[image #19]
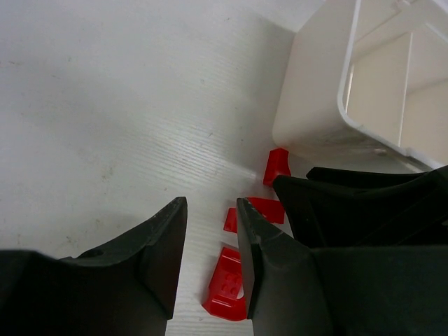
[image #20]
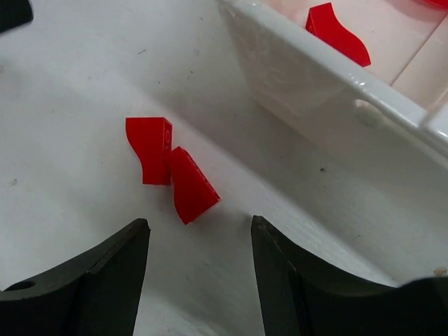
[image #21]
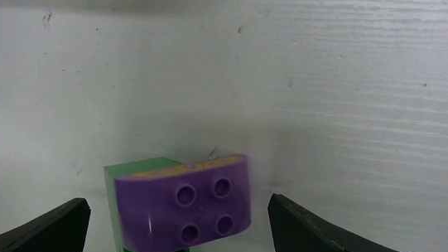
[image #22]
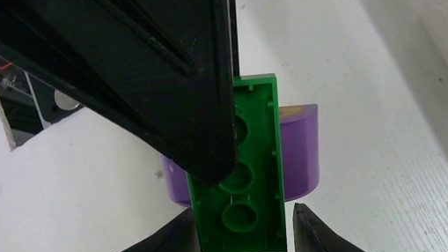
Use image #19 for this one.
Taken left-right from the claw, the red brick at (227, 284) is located 0.3 inches right.
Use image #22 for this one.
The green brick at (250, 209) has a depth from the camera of 4.9 inches.
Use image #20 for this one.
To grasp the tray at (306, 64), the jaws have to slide right.
